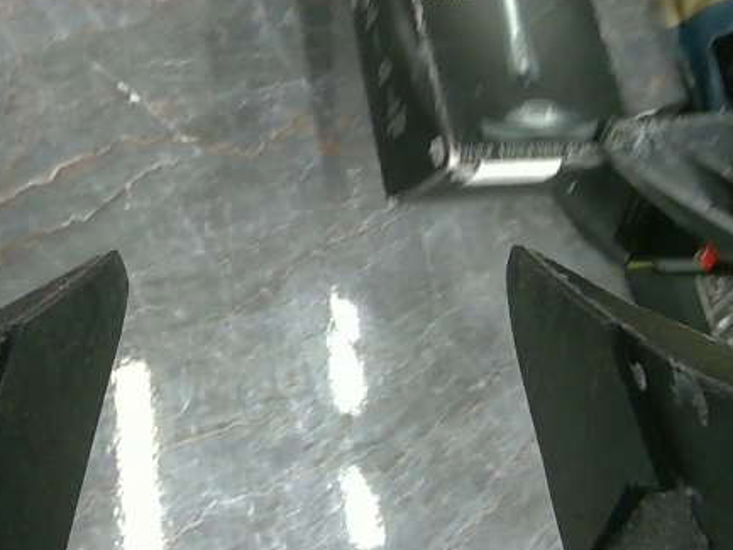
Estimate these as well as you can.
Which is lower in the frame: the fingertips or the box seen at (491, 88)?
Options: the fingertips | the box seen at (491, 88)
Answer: the fingertips
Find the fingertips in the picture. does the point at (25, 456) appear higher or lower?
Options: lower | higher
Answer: lower
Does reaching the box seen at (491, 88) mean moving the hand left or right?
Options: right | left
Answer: right
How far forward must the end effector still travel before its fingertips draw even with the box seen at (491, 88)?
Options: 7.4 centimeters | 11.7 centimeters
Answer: 11.7 centimeters
